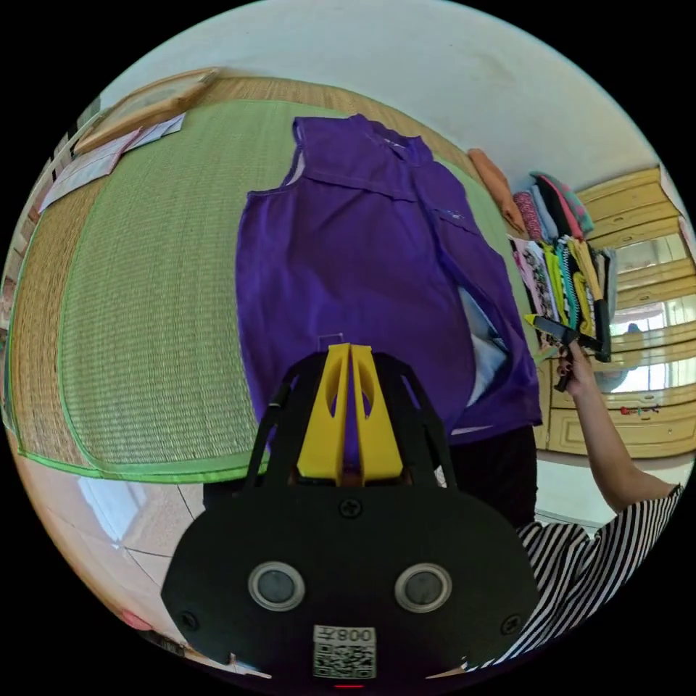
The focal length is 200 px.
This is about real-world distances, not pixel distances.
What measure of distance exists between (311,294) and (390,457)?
0.736 ft

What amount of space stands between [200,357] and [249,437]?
4.36 inches

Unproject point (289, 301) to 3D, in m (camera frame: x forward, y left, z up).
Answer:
(0.238, 0.077, 0.066)

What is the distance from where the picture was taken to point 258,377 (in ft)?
0.707

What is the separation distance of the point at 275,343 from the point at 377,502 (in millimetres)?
212

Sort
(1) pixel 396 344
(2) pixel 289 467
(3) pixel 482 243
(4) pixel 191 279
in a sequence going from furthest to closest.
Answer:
(3) pixel 482 243, (1) pixel 396 344, (4) pixel 191 279, (2) pixel 289 467

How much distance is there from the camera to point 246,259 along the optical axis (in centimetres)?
22.4

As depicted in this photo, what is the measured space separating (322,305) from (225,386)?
0.155m

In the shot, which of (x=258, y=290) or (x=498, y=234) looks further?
(x=498, y=234)

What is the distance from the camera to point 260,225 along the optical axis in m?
0.230

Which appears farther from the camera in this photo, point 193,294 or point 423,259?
point 423,259

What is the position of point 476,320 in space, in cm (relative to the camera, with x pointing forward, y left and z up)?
(39.2, -27.2, 7.6)

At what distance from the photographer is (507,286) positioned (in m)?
0.479

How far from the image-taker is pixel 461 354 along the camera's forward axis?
14.01 inches

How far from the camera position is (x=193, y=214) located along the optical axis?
199 millimetres

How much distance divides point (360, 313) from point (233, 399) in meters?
0.195

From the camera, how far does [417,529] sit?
0.134 feet

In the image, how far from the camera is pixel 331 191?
284 mm

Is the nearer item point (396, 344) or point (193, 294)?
point (193, 294)

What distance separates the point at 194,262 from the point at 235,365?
15.0 centimetres

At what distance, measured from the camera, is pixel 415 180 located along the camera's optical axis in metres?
0.373

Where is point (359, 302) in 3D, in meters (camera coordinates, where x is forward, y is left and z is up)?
(0.277, -0.011, 0.073)

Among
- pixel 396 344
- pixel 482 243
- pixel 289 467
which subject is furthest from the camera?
pixel 482 243
